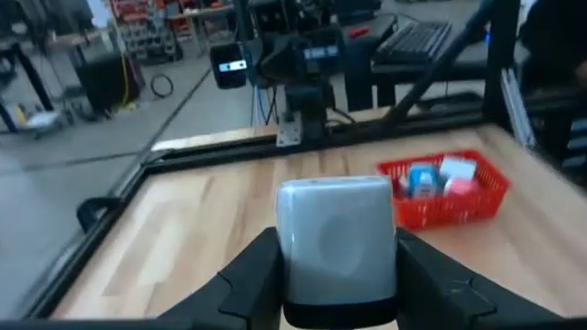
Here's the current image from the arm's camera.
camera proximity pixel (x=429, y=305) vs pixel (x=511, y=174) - Pixel (x=429, y=305)
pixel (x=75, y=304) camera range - 47.0 centimeters
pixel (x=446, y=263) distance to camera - 7.9 centimeters
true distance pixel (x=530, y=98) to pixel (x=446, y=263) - 83.4 centimeters
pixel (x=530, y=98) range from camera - 75.2 centimeters
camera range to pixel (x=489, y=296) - 6.3 centimeters
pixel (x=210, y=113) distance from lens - 358.9 centimeters
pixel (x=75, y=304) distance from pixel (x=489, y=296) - 54.1 centimeters
